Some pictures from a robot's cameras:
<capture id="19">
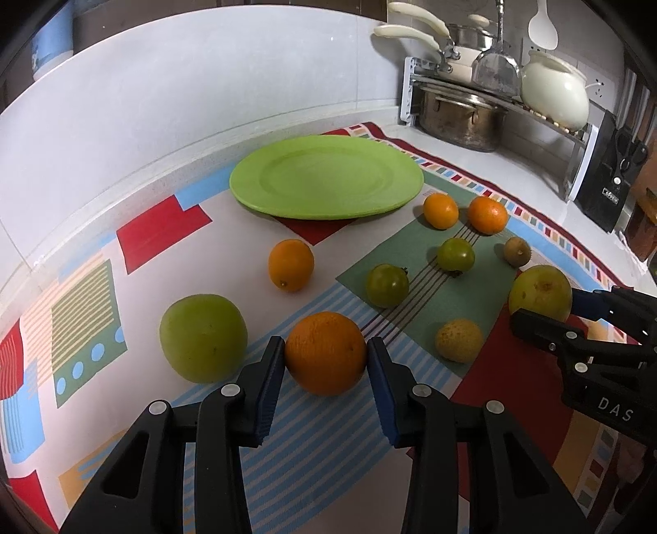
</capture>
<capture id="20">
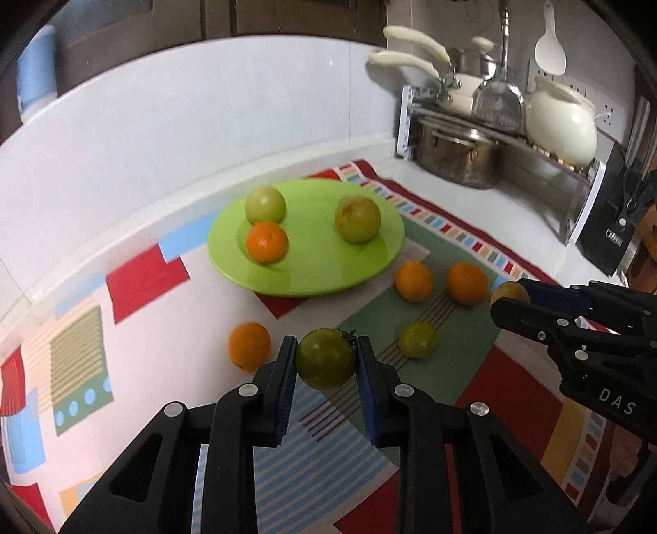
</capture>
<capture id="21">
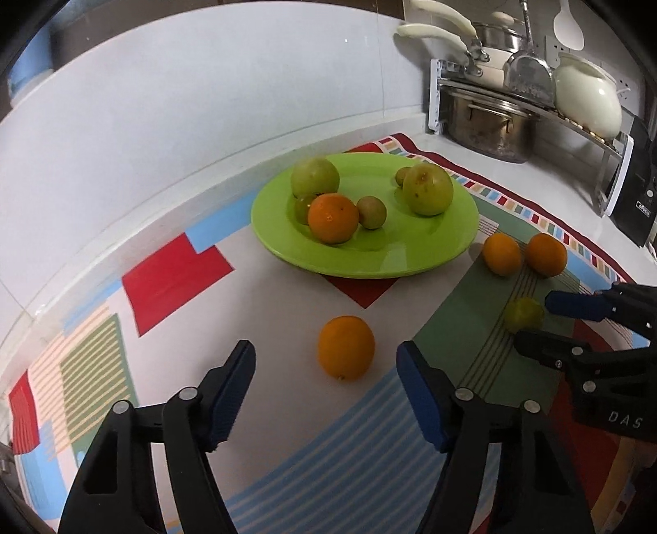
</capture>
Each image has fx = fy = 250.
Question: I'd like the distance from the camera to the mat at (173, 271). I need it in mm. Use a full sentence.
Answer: Looking through the camera, the mat at (173, 271) is about 207 mm away.

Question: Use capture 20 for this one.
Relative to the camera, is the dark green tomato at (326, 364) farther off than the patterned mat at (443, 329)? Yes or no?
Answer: no

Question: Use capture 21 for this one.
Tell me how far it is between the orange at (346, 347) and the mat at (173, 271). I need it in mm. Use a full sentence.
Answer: distance from the orange at (346, 347) to the mat at (173, 271) is roughly 180 mm

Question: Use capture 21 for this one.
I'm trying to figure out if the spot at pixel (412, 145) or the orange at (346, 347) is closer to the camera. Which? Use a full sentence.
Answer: Out of the spot at pixel (412, 145) and the orange at (346, 347), closest to the camera is the orange at (346, 347).

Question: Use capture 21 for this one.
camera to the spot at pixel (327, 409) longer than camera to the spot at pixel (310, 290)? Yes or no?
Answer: no

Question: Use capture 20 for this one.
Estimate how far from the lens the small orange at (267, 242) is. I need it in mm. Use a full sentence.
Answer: From the lens, the small orange at (267, 242) is about 226 mm away.

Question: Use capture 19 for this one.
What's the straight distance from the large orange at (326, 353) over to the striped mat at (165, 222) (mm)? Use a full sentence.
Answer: The distance of the large orange at (326, 353) from the striped mat at (165, 222) is about 242 mm.

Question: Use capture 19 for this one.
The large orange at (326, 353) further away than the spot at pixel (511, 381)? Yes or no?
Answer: no

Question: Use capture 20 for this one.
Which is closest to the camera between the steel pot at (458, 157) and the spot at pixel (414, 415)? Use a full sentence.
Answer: Of the steel pot at (458, 157) and the spot at pixel (414, 415), the lower depth value goes to the spot at pixel (414, 415).

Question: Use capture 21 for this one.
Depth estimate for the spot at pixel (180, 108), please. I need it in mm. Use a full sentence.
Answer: The distance between the lens and the spot at pixel (180, 108) is 174 mm.

